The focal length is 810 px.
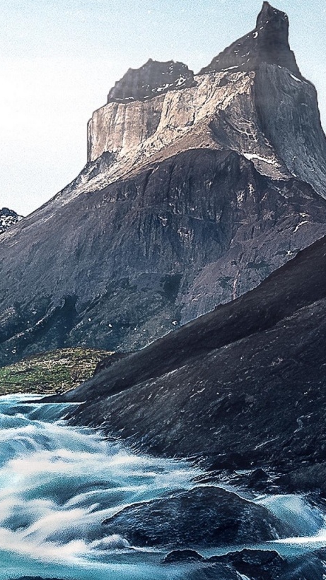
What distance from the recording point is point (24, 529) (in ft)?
64.5

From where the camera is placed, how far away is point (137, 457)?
85.1ft

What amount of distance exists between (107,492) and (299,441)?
577cm

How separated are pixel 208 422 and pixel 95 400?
9540 millimetres

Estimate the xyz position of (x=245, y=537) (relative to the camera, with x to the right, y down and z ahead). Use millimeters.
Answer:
(1795, 5332, 16974)

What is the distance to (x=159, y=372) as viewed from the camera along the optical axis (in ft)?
107

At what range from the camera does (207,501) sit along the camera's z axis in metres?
17.6

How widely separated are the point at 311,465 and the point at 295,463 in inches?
22.8

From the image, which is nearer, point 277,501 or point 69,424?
point 277,501

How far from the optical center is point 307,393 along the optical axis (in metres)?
24.9

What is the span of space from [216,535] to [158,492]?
14.0 ft

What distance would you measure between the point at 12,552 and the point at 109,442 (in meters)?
10.6

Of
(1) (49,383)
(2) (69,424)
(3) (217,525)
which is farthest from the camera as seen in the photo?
(1) (49,383)

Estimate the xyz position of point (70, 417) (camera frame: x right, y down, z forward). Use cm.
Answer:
(-384, 526, 3331)

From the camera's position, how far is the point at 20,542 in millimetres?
18778

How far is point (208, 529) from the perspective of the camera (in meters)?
17.0

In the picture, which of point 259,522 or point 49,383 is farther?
point 49,383

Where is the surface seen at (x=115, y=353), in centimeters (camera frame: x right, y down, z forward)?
(-407, 555, 7017)

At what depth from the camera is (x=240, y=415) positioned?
25.3 metres

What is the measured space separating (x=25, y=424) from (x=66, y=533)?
1488cm

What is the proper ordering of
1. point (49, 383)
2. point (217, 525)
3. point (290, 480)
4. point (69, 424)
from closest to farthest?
point (217, 525) → point (290, 480) → point (69, 424) → point (49, 383)

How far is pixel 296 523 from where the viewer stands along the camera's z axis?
18.0 meters
